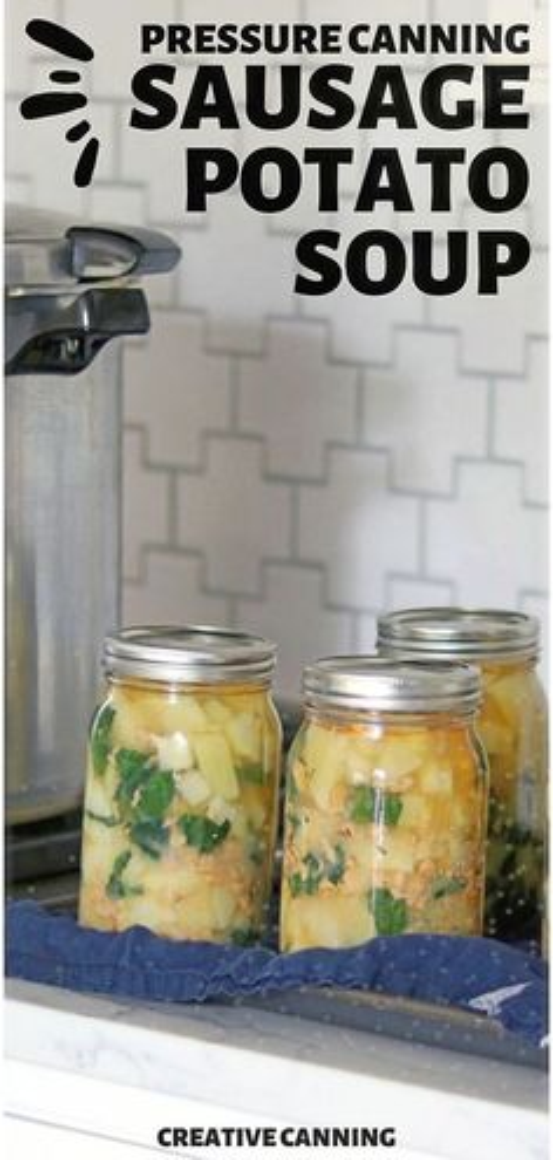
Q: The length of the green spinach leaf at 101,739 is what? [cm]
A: Approx. 3.7 centimeters.
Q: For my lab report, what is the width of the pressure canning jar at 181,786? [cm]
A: Approx. 9.8 centimeters.
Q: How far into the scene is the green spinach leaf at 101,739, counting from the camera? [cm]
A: Approx. 214.5 centimeters.
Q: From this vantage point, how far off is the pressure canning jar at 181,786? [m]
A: Approx. 2.114 meters.
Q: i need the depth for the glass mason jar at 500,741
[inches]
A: Approx. 85.6 inches.
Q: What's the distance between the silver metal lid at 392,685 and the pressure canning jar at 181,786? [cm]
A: Approx. 12.7 centimeters.
